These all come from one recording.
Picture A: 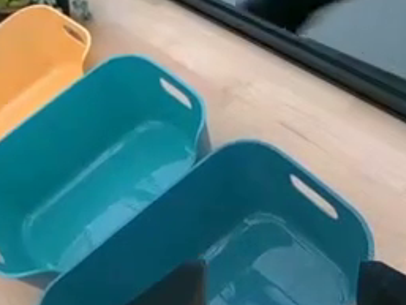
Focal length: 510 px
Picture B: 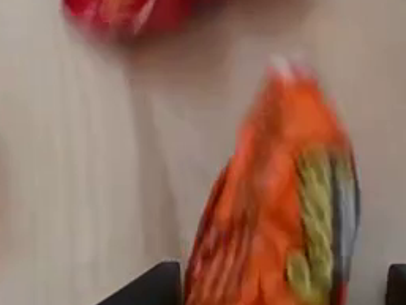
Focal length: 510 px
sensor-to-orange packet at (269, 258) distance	3.4 in
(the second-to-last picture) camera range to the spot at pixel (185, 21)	24.6 in
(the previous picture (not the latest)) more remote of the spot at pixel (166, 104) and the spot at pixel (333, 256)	The spot at pixel (166, 104)
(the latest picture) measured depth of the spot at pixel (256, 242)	3.5 in
